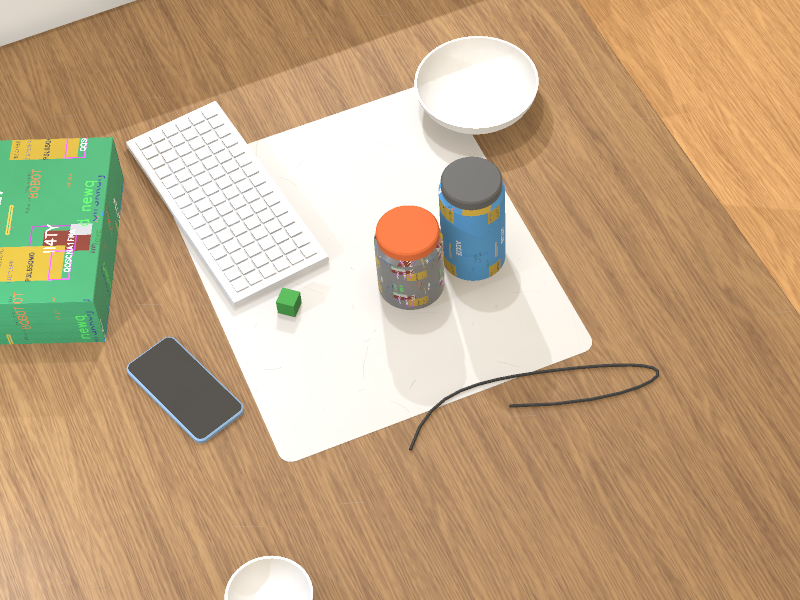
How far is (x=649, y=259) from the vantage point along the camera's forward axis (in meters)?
2.292

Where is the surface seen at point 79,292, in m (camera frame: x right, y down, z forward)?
(-0.372, -0.009, 2.200)

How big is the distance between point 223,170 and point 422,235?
33.1 centimetres

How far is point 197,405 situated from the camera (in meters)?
2.190

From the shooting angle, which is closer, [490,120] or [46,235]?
[46,235]

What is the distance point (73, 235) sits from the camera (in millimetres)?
2250

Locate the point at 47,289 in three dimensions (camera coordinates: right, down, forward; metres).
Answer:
(-0.410, -0.012, 2.205)

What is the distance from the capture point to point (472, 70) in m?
2.473

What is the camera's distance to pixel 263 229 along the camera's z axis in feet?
7.630

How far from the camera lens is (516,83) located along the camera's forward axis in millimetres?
2451

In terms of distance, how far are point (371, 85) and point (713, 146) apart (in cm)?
103.3

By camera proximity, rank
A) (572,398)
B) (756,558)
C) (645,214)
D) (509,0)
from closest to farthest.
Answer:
(756,558)
(572,398)
(645,214)
(509,0)

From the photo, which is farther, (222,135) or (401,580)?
(222,135)

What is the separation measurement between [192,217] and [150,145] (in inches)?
5.25

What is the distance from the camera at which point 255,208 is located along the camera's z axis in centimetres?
234.6

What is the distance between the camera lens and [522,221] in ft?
7.660

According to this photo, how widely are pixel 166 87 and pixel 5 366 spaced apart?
1.528 ft
